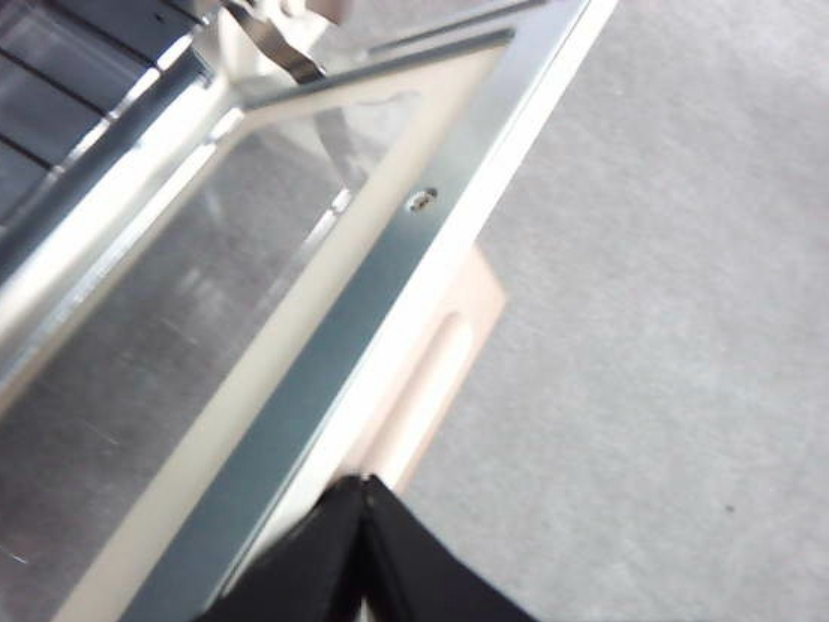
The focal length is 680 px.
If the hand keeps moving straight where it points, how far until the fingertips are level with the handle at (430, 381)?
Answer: Around 5 cm.
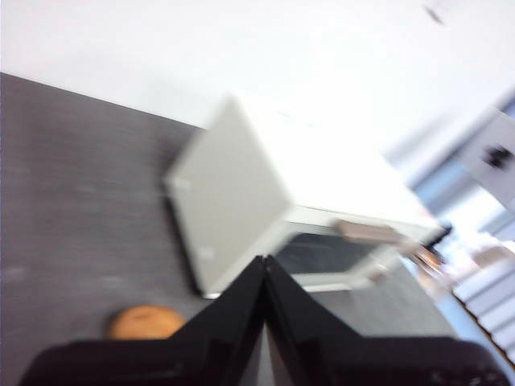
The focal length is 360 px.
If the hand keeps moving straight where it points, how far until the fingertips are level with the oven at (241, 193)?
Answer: Around 27 cm.
